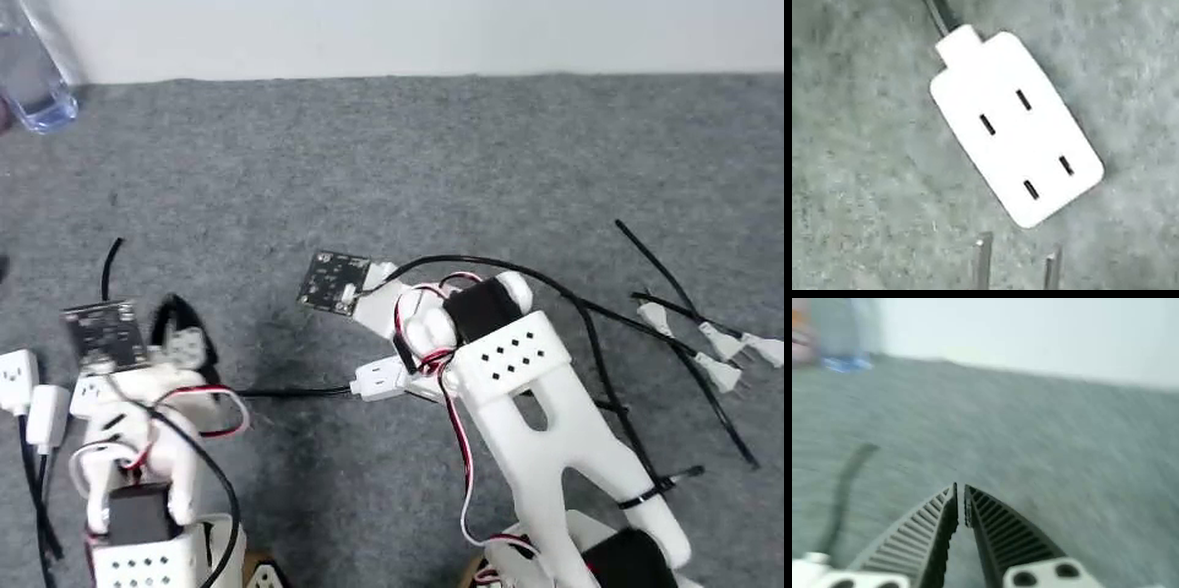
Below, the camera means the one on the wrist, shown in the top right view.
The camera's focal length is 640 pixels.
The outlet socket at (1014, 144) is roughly 3.0 cm across.
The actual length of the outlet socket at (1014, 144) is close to 5.5 cm.
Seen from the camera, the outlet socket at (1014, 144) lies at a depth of 17.7 cm.
